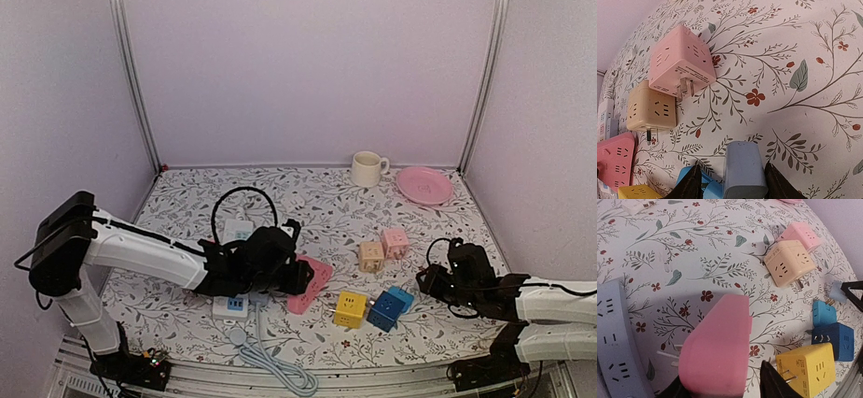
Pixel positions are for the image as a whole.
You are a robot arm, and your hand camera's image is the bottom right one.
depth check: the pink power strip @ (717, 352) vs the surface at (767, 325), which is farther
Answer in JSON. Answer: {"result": "surface at (767, 325)"}
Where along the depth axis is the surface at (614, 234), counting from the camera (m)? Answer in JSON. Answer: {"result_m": 0.168}
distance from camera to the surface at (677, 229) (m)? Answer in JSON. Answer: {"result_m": 0.206}
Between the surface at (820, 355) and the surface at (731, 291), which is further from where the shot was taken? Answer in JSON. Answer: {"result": "surface at (731, 291)"}
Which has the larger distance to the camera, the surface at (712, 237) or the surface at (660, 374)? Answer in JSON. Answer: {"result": "surface at (712, 237)"}
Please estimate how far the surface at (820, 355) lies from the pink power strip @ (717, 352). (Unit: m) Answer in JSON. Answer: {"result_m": 0.144}
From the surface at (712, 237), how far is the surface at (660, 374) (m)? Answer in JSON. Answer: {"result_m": 0.215}
